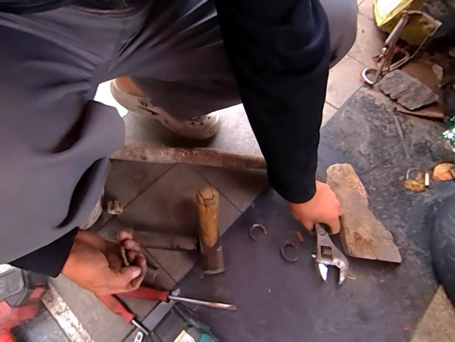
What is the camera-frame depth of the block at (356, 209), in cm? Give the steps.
Edge pixels: (332, 164), (388, 262)
Physical size across the line of sight ≈ 25.0 cm
Apparent size = √((388 − 332)² + (262 − 164)²) = 113 px
Focal length ≈ 270 px
Depth = focal length × physical size ÷ apparent size = 270 × 25.0 ÷ 113 = 59.7 cm
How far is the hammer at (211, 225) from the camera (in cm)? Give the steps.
Edge pixels: (206, 186), (213, 274)
Physical size across the line of sight ≈ 14.5 cm
Apparent size = √((213 − 206)² + (274 − 186)²) = 88 px
Depth = focal length × physical size ÷ apparent size = 270 × 14.5 ÷ 88 = 44.5 cm
